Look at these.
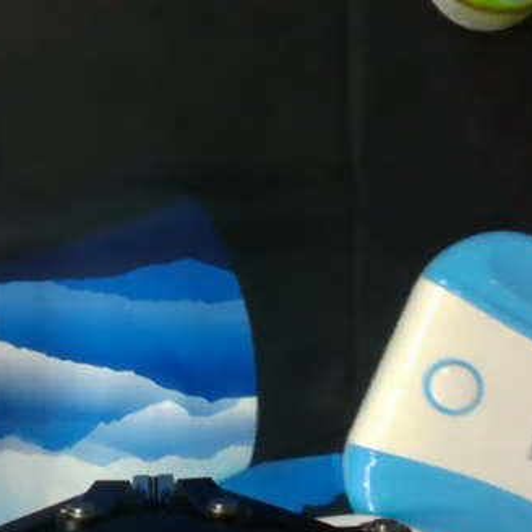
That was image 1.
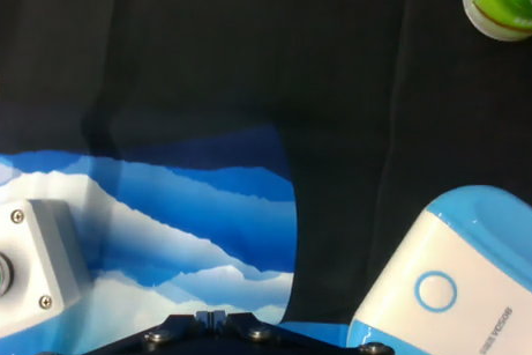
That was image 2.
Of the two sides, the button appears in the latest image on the right.
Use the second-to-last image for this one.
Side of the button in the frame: right.
